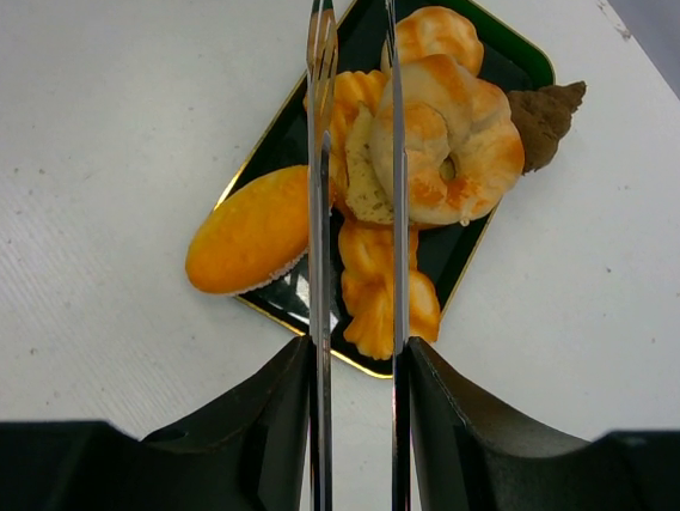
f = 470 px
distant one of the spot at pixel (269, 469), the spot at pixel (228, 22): the spot at pixel (228, 22)
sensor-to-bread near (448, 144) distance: 296 mm
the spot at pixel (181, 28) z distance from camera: 371 mm
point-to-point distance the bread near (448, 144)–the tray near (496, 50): 180 mm
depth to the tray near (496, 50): 417 mm
